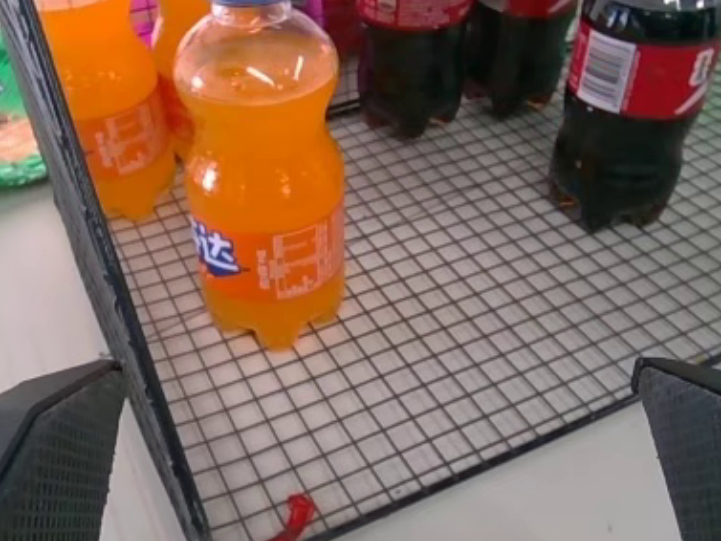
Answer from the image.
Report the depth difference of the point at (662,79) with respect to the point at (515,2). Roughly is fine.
-8 cm

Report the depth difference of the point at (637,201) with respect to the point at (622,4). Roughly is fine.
5 cm

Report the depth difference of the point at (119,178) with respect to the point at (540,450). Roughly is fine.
10 cm

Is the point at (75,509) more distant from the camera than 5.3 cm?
yep

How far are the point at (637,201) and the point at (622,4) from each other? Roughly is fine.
9 cm

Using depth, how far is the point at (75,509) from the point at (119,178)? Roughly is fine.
32 cm

